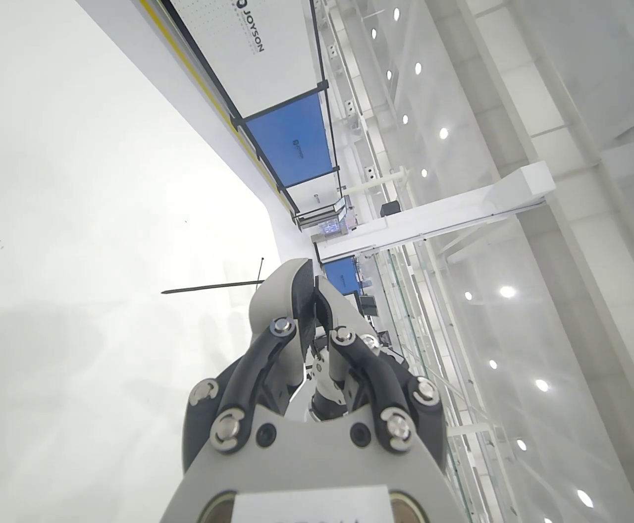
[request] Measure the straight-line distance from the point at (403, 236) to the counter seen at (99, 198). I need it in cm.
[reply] 394.5 cm
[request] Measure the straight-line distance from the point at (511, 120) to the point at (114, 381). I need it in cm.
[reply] 386.4 cm
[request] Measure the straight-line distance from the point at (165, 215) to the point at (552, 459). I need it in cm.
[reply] 485.8 cm
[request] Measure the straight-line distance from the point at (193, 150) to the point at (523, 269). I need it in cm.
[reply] 378.4 cm
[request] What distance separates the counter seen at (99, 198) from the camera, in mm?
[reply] 216 mm
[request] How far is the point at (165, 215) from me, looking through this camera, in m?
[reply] 0.295 m
